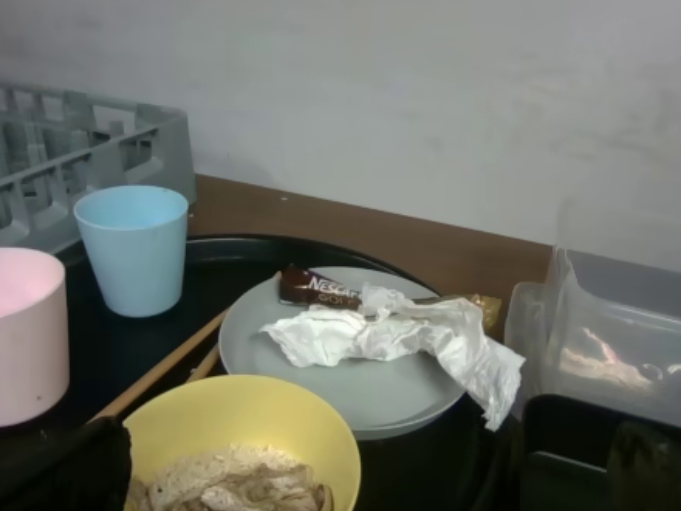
Would packing the light-blue cup away shrink the tally of items left of the gripper in the camera's view?
yes
Suppose the arm on whichever side of the frame is closer handles the light-blue cup. Is that the right-side arm?
no
